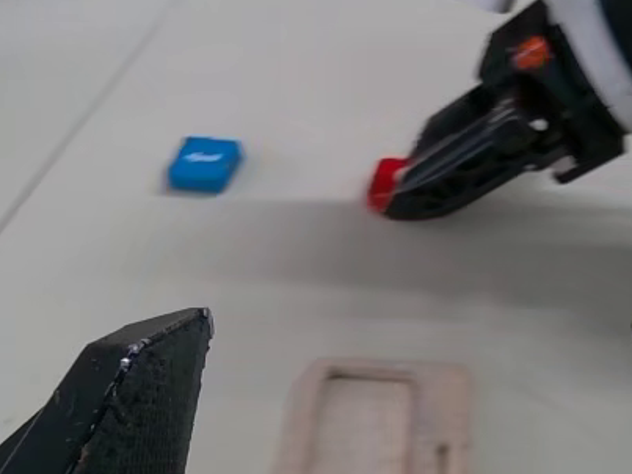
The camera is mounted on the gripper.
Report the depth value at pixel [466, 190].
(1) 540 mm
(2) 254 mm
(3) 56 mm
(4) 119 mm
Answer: (2)
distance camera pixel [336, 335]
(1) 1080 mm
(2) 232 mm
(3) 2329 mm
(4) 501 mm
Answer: (2)
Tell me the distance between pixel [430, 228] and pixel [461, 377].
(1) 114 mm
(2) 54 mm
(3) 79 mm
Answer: (3)
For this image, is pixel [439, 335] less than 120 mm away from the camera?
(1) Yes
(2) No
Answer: (2)
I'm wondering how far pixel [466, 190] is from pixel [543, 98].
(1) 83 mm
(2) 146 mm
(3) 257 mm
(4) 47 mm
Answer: (4)
